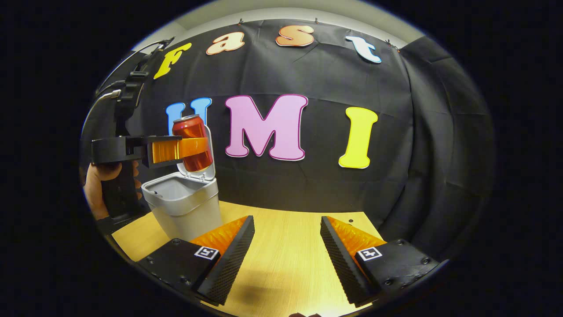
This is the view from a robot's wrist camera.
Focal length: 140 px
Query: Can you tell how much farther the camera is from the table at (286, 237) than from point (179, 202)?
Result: Approx. 24.2 cm
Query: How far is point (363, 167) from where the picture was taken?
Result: Approx. 54.4 cm
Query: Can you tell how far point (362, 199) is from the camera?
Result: Approx. 60.7 cm
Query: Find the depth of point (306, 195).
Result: Approx. 62.0 cm
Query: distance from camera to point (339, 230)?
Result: Approx. 10.3 cm
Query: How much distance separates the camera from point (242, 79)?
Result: Approx. 47.9 cm
